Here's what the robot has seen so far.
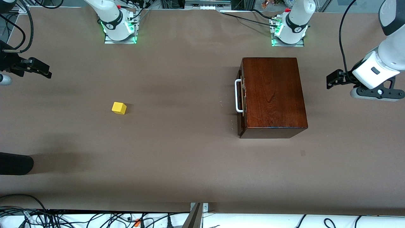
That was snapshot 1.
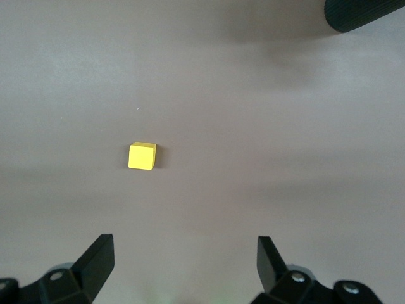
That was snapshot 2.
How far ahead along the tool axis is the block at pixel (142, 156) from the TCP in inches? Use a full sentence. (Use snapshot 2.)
Along the gripper's pointing direction, the block at pixel (142, 156) lies ahead of the fingertips by 14.1 inches.
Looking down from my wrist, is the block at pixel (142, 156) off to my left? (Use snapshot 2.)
yes
